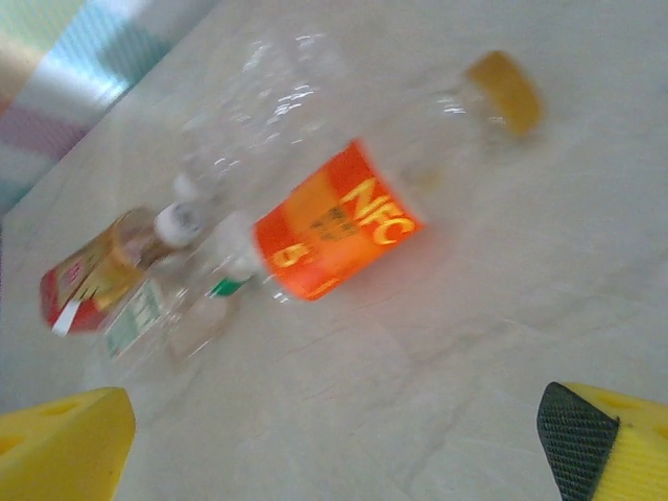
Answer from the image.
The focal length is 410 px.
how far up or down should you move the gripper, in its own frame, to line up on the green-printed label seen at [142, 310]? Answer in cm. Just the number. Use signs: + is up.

-8.9

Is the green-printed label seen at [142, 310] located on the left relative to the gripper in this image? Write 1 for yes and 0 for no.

1

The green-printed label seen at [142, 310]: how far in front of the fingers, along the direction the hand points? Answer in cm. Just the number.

16.7

